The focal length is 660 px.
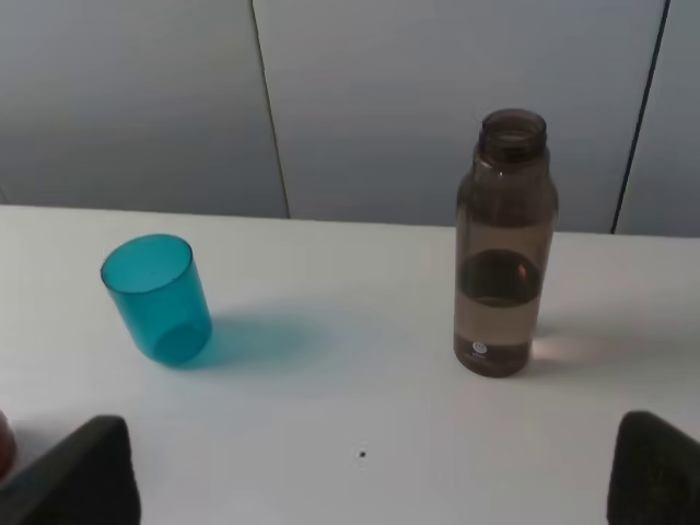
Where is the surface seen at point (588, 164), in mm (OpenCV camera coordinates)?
(272, -114, 771)

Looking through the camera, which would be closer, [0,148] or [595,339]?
[595,339]

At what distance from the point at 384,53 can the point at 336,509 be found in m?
0.467

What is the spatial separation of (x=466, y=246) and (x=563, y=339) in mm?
165

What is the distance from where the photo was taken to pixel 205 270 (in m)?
0.640

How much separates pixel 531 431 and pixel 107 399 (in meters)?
0.333

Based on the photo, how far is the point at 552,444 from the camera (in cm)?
48.9

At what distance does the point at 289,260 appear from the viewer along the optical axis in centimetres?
64.6

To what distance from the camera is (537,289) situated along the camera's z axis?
0.473 m

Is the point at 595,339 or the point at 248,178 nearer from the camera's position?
the point at 595,339

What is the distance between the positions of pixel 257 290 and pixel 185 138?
296 mm

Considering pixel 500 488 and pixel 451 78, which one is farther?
pixel 451 78

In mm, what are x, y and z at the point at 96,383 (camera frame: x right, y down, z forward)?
(-210, 98, 552)

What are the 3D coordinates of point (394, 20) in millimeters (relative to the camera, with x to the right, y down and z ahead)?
(43, -249, 683)

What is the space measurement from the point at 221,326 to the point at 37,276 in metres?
0.197

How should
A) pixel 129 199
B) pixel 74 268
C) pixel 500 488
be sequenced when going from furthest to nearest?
pixel 129 199 → pixel 74 268 → pixel 500 488

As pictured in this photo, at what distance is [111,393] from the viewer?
1.786 ft

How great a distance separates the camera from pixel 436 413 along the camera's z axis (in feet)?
1.687

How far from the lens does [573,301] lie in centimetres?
59.1

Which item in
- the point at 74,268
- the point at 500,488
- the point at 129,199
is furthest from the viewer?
the point at 129,199

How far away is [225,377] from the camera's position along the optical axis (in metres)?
0.550

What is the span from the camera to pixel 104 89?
0.785 m

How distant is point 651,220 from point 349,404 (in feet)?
1.639
